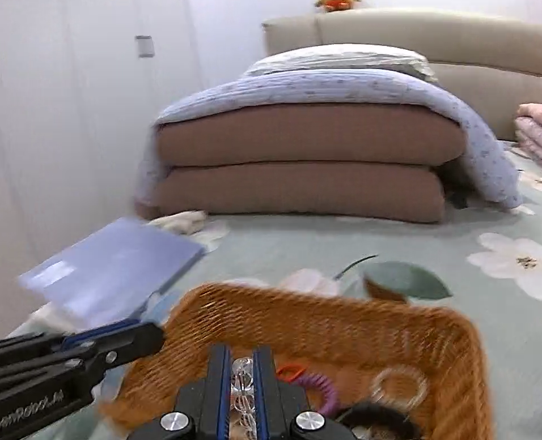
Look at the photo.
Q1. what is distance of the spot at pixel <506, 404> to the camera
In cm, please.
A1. approx. 23.5cm

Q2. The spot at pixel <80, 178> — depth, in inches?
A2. approx. 49.6in

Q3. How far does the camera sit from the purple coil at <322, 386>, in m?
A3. approx. 0.264m

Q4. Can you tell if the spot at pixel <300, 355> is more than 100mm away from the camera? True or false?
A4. true

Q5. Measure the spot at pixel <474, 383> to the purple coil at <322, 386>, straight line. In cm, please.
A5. approx. 12.6cm

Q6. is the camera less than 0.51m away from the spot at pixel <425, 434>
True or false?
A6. true

